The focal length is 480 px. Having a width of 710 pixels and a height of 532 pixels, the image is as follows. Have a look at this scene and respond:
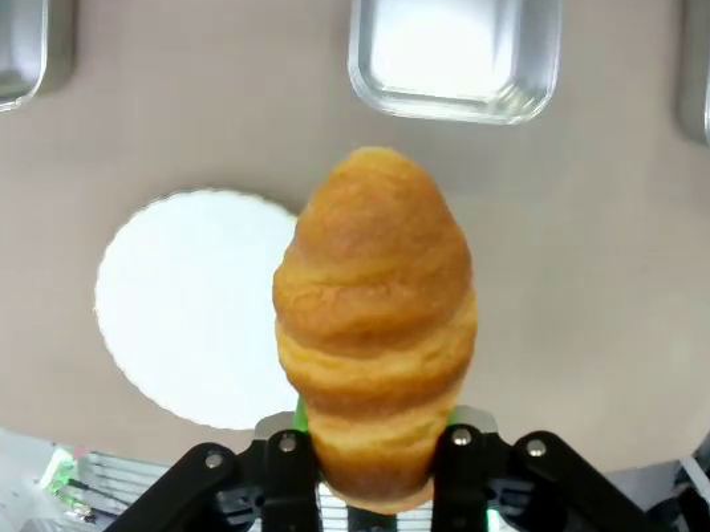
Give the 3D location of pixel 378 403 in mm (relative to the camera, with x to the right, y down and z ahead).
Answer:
(5, 29, 99)

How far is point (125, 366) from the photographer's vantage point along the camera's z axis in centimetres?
39.5

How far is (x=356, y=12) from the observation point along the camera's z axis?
270mm

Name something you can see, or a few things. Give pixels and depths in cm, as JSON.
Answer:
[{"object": "container", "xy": [455, 20], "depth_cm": 29.8}, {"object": "bread", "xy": [376, 312], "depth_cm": 9.2}, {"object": "plate", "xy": [185, 312], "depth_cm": 38.0}]

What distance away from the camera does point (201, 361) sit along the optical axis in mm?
399

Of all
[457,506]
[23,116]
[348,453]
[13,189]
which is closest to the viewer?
[457,506]

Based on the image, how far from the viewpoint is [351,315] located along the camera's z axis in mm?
93

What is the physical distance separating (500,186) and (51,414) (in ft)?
1.682

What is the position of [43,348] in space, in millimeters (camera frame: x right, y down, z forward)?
(-313, 84, 405)

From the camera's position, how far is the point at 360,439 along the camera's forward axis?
10.2cm

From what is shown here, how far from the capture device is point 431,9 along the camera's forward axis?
0.967 ft

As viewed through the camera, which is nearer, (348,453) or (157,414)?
(348,453)

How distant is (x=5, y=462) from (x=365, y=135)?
27.72 inches

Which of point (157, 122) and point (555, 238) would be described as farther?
point (555, 238)

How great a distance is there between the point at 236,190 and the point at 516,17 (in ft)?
0.788

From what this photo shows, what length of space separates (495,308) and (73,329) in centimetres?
38.5

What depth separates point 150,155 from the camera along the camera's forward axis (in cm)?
33.5

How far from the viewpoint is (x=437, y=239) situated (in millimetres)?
94
